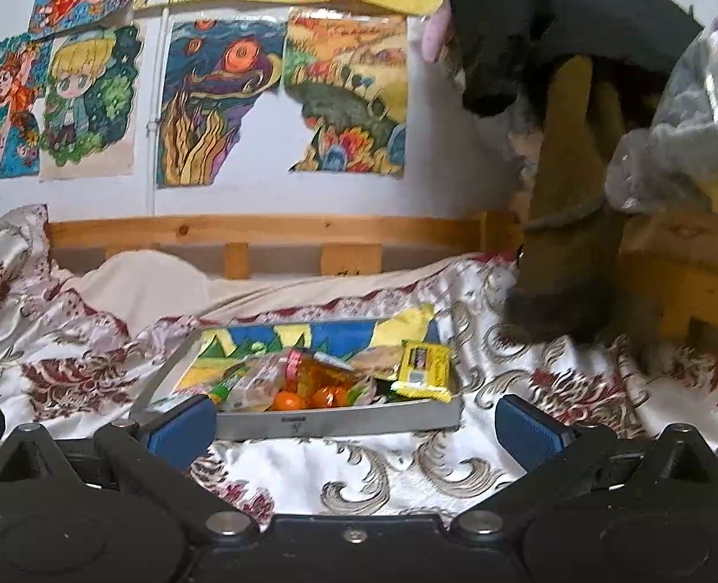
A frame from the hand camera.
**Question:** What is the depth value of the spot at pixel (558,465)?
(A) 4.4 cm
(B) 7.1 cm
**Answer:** (B) 7.1 cm

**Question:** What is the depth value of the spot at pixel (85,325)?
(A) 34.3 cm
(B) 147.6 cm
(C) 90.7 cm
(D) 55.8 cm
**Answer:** (D) 55.8 cm

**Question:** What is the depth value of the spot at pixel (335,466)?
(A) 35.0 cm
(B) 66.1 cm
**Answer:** (A) 35.0 cm

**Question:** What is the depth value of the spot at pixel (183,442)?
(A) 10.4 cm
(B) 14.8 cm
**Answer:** (A) 10.4 cm

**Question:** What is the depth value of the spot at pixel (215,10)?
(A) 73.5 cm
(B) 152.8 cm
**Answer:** (A) 73.5 cm

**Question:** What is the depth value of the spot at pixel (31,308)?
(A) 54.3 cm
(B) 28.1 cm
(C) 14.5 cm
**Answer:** (A) 54.3 cm

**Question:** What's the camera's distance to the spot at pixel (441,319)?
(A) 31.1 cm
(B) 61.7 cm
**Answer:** (B) 61.7 cm

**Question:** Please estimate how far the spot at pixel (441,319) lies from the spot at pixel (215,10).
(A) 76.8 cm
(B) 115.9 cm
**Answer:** (A) 76.8 cm

